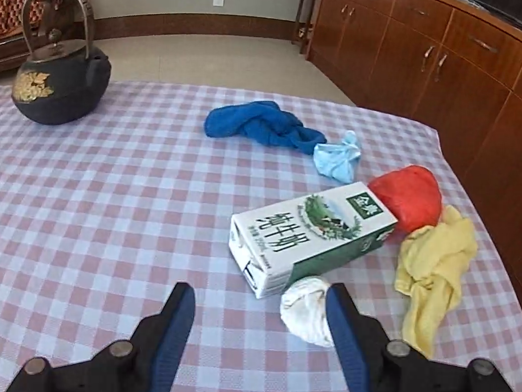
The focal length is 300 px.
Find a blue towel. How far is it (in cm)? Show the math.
Position in the image: (259, 120)
Edges: (208, 113), (322, 133)
Apparent size = sqrt((322 - 208)**2 + (133 - 113)**2) = 116 px
Real size ~ 13.8 cm
Depth = focal length * real size / apparent size = 300 * 13.8 / 116 = 35.7 cm
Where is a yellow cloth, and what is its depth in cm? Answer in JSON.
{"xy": [436, 256], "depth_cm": 20.4}
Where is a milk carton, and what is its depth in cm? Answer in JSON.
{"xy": [284, 242], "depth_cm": 20.3}
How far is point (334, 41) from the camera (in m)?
1.652
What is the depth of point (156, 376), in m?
0.069
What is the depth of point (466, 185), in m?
0.930
